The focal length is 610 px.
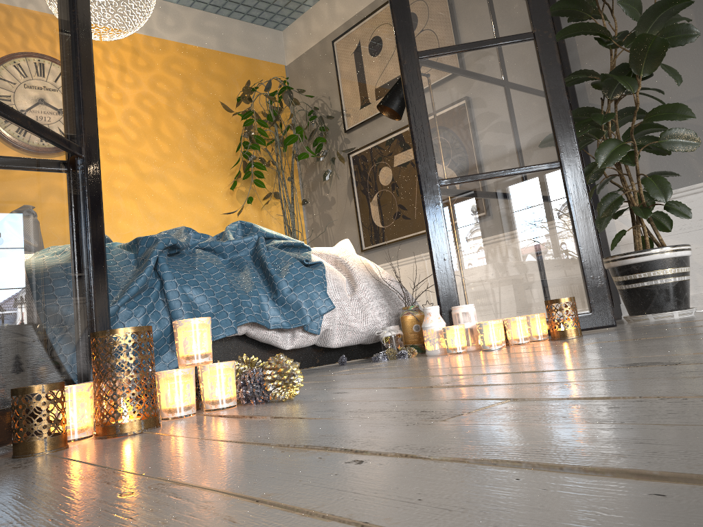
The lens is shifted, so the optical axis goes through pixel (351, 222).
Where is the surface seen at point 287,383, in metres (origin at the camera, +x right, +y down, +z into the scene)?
(-0.13, 0.33, 1.24)

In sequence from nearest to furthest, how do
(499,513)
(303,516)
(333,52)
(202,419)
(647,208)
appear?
(499,513), (303,516), (202,419), (647,208), (333,52)

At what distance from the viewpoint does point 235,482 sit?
58 centimetres

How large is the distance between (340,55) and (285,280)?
10.1 feet

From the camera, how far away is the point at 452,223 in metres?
2.41

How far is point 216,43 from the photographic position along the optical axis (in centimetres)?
520

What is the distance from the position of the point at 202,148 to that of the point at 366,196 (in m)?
1.38

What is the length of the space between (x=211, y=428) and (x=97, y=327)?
1.93 ft

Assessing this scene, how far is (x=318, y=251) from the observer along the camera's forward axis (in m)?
2.86

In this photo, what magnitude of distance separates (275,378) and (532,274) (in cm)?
139

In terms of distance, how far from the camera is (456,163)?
2442mm

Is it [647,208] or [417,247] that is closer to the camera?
[647,208]

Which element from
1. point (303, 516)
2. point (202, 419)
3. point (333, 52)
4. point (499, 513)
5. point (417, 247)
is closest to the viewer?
point (499, 513)

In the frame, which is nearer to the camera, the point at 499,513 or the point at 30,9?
the point at 499,513

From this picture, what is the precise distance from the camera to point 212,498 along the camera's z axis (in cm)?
52

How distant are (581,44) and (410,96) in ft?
4.84

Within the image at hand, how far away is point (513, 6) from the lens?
2528mm

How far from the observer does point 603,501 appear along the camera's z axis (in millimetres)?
379

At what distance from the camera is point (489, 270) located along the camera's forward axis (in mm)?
2360

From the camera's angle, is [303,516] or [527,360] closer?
[303,516]

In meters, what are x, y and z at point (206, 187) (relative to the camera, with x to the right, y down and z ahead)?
(-1.15, -0.27, 4.83)

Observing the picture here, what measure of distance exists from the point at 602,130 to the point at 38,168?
7.38ft

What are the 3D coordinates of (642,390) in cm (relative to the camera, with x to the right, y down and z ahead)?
(37, 21, 77)
